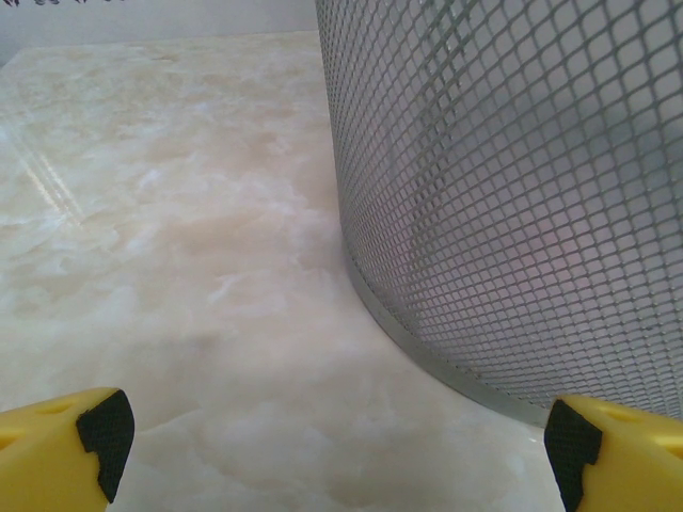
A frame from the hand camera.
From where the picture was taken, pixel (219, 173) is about 0.257 m away.
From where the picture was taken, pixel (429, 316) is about 0.145 m away.
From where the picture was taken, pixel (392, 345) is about 0.176 m away.
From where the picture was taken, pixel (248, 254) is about 0.212 m away.
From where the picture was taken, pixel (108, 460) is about 0.086 m away.
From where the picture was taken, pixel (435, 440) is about 0.150 m away.
